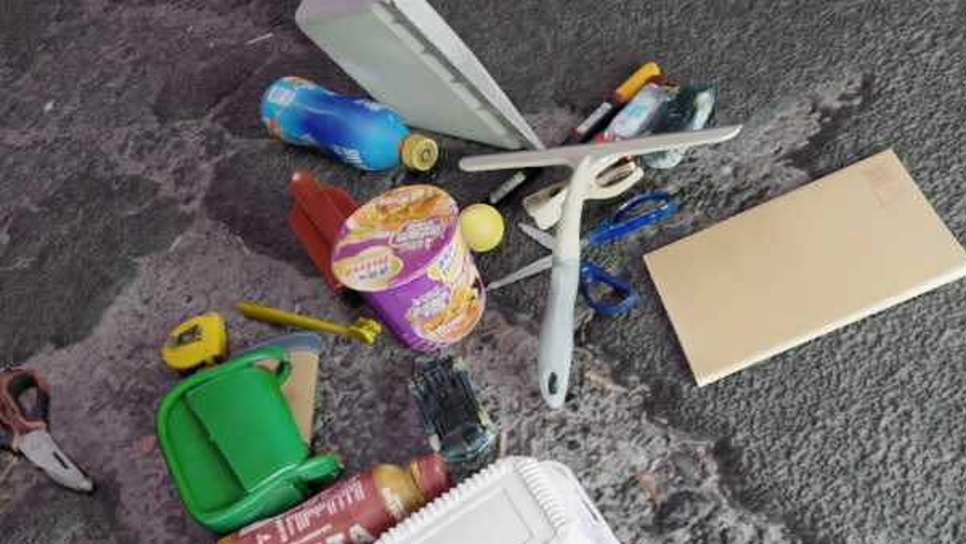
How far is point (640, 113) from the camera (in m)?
1.264
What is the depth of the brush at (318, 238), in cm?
129.6
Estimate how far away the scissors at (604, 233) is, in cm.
119.0
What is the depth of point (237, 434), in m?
1.086
